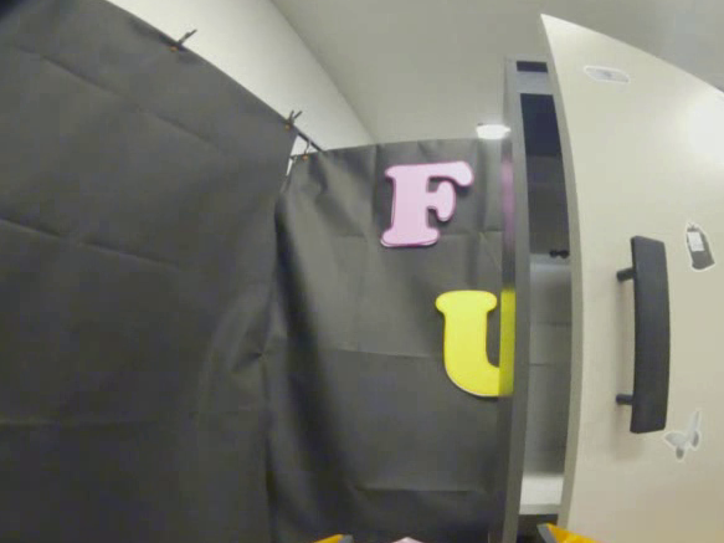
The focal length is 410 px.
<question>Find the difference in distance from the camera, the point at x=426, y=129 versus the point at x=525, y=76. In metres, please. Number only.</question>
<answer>3.20</answer>
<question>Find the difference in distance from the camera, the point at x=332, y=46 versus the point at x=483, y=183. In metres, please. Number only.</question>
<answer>1.51</answer>
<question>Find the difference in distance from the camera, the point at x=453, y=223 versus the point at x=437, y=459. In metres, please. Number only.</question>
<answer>0.35</answer>
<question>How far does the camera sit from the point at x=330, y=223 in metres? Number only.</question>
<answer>1.32</answer>
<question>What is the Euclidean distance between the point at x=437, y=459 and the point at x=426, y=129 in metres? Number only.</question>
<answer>3.58</answer>
